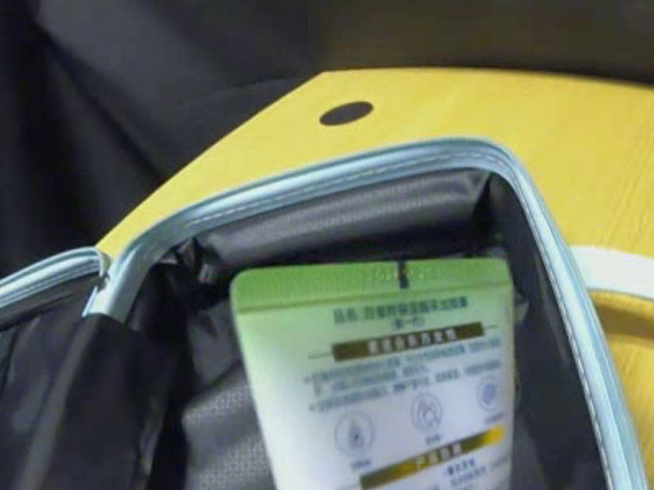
What's the camera's distance to the spot at 94,53? Tell me briefly. The spot at 94,53 sits 0.769 m from the camera.
From this vantage point, how far off is the suitcase seen at 585,405? Answer in a sentence. The camera is separated from the suitcase seen at 585,405 by 0.147 m.
The spot at 76,433 — depth? Answer in a sentence. The spot at 76,433 appears at a camera distance of 0.213 m.
Where along the depth axis is the spot at 272,87, counting from the camera? Answer in a sentence. The distance from the camera to the spot at 272,87 is 0.741 m.
Which sits further from the lens, the spot at 169,441 or the spot at 71,182? Answer in a sentence. Of the pair the spot at 71,182 and the spot at 169,441, the one farther out is the spot at 71,182.
Now find how far the spot at 71,182 is from the suitcase seen at 585,405. Reply in plain English. Straight-line distance, the suitcase seen at 585,405 to the spot at 71,182: 0.982 m.
